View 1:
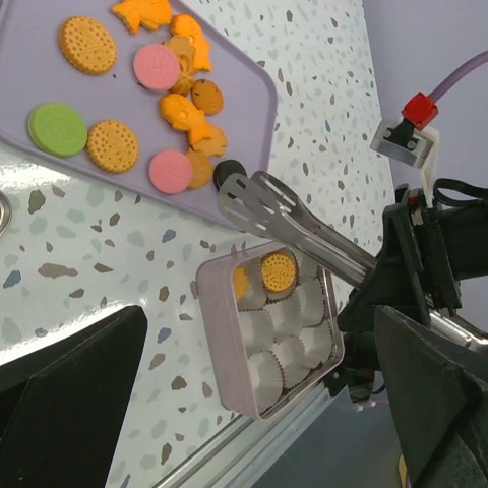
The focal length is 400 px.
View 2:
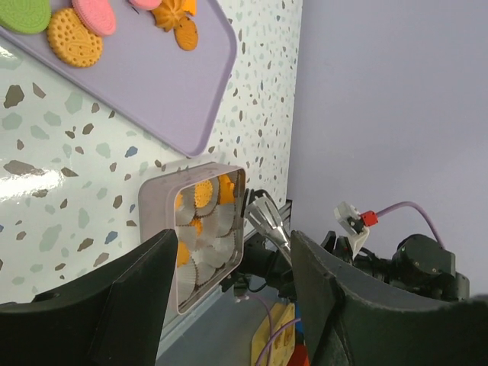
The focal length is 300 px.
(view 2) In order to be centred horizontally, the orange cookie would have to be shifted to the right.
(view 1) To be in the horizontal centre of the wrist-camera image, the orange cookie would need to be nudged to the right.
